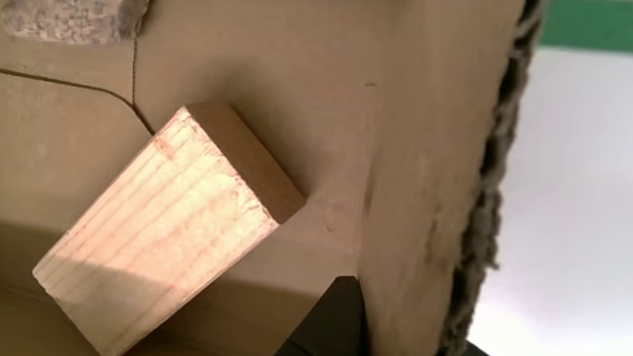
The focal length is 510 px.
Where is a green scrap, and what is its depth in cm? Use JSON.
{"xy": [583, 23], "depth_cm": 19.0}
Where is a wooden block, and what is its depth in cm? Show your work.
Pixel: (204, 192)
Edge pixels: (120, 177), (208, 282)
Apparent span = sqrt((208 - 120)**2 + (282 - 177)**2) = 137 px
Actual span ~ 5.8 cm
Distance = focal length * actual span / apparent span = 510 * 5.8 / 137 = 21.6 cm
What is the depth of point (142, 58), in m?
0.237
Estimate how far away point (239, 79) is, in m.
0.227
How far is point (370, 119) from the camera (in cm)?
21.6
